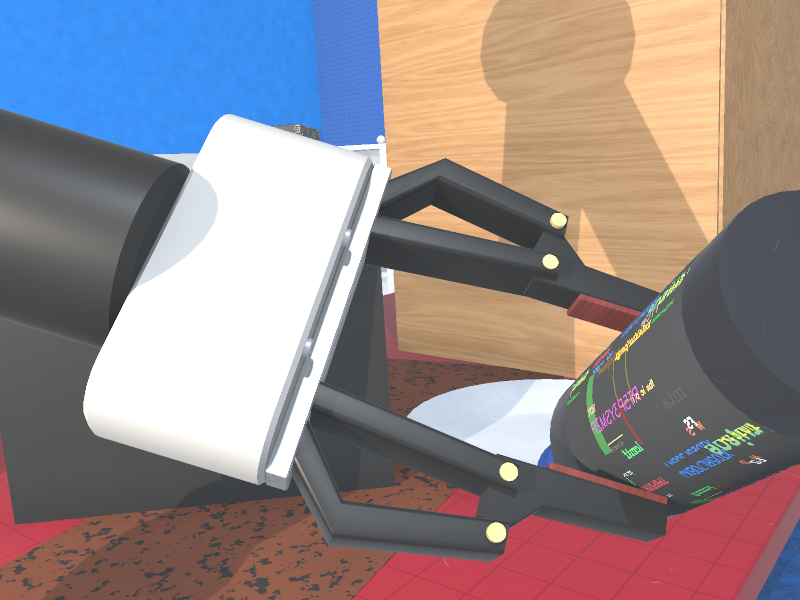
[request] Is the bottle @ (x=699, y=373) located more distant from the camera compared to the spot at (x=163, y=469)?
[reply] no
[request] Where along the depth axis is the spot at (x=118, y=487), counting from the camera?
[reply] about 0.600 metres
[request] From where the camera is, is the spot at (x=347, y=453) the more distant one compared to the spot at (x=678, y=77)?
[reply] no
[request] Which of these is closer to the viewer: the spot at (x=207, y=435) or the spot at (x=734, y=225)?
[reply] the spot at (x=734, y=225)
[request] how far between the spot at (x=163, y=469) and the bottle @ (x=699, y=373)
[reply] about 0.527 metres
